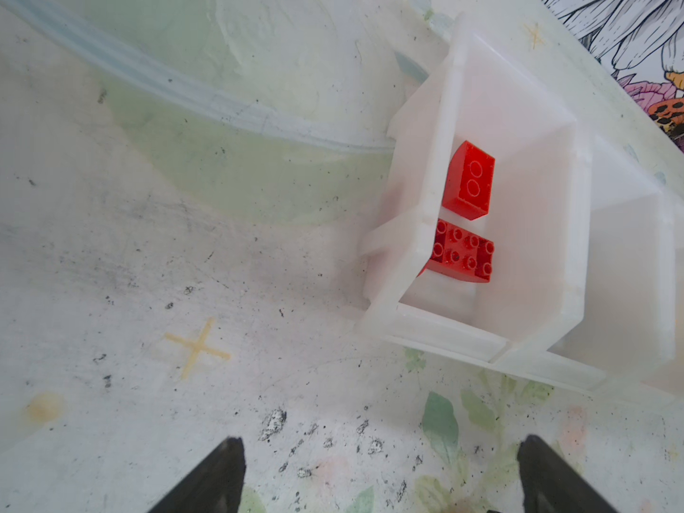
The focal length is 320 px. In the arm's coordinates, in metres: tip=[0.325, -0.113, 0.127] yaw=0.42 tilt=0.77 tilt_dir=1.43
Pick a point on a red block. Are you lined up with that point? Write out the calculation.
Red block: at (469, 179)
Where the gripper would land if it went straight down: (293, 395)
Offset right in the picture: about 0.123 m
Offset up in the picture: about 0.145 m
Picture right, in the arm's axes = (cos(yaw), sin(yaw)) = (cos(0.42), sin(0.42)) = (0.913, 0.408)
Picture up, in the arm's axes = (-sin(yaw), cos(yaw)) = (-0.408, 0.913)
Move = offset right * picture right + offset up * picture up = 0.123 * (0.913, 0.408) + 0.145 * (-0.408, 0.913) = (0.053, 0.183) m
Target = tip + move = (0.325, -0.113) + (0.053, 0.183) = (0.378, 0.070) m
Distance to move = sqrt(0.053^2 + 0.183^2) = 0.191 m
Lined up (within 0.02 m)? 0.191 >= 0.02, so no
